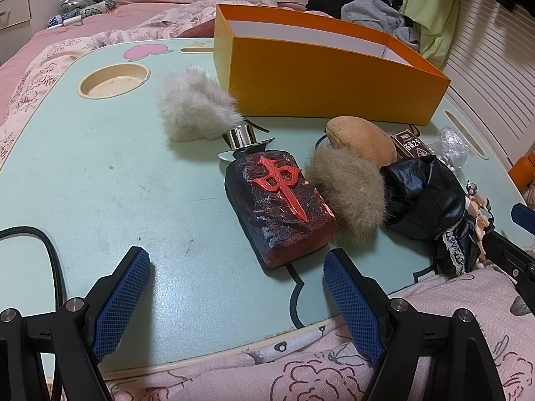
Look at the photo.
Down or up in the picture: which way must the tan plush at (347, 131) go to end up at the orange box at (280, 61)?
up
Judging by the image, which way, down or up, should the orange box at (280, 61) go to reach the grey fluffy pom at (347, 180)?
down
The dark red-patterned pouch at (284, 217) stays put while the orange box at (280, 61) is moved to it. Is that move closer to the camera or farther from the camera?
closer
